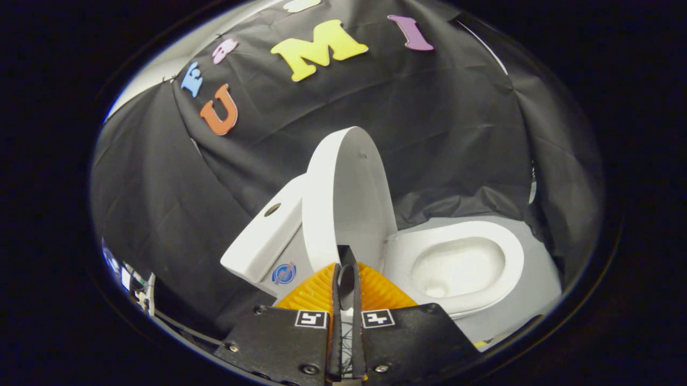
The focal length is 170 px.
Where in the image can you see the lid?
(343,199)

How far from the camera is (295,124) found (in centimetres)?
81.1

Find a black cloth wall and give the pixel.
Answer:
(440, 139)

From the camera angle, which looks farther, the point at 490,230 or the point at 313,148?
the point at 313,148

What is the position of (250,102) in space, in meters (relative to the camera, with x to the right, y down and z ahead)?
(-0.547, -0.597, 0.715)

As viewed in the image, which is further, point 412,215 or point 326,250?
point 412,215

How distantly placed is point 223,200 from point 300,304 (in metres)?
1.308

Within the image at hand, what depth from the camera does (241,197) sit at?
3.618ft

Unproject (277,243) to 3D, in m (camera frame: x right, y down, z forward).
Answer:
(-0.116, 0.092, 0.259)

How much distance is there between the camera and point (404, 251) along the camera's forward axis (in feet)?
1.453

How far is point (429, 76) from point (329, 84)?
493mm

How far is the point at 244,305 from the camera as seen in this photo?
80.4 centimetres

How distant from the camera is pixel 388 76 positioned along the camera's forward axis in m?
0.608

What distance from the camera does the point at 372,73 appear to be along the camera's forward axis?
0.602m

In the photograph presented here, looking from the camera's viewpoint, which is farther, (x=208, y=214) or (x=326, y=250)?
(x=208, y=214)

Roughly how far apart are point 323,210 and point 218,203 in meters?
1.252

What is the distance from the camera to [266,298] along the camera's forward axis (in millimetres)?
917

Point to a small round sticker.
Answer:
[284,273]

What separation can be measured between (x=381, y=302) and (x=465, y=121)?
97.9 cm

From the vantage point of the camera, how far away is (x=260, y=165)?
0.974 m

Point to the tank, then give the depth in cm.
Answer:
[263,236], 26.1 cm
